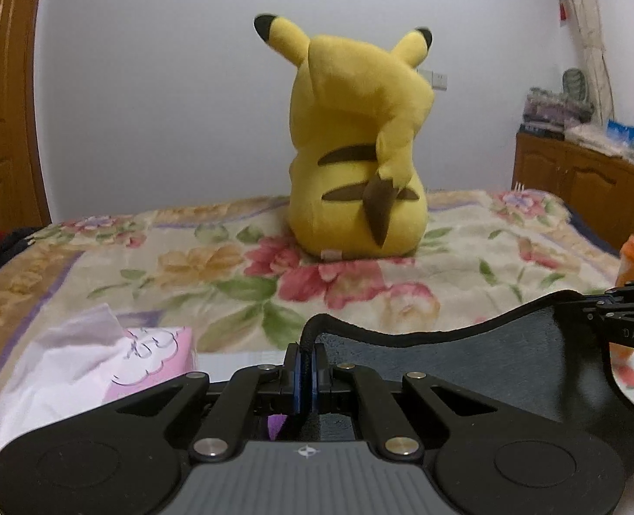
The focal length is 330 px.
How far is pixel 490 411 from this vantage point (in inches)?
2.71

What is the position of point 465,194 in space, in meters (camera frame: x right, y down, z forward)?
(0.408, -0.177, 0.814)

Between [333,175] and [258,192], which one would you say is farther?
[258,192]

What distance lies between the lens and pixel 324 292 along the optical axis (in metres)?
0.415

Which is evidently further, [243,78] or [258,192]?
[258,192]

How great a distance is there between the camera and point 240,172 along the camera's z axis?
4.594ft

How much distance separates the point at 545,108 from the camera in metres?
1.268

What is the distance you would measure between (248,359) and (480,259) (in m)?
0.421

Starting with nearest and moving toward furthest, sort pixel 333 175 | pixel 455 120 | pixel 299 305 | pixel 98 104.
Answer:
pixel 299 305
pixel 333 175
pixel 98 104
pixel 455 120

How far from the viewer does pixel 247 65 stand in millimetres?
1206

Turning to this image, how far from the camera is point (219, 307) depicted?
38.1 centimetres

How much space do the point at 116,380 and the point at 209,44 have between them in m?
1.440

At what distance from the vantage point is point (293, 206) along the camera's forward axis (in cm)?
53.2

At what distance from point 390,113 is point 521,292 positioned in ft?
1.048

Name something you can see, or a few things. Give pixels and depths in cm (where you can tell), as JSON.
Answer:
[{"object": "yellow Pikachu plush", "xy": [357, 149], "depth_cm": 45.8}, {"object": "towel", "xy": [457, 366]}, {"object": "bed", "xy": [175, 271], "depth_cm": 46.9}, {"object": "wooden cabinet", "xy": [588, 184]}, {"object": "pink tissue pack", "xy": [131, 358], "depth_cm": 17.6}]

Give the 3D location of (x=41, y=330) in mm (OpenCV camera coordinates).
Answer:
(-341, 85, 284)

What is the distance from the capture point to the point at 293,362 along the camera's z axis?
11.3 cm

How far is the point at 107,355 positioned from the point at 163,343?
41 millimetres
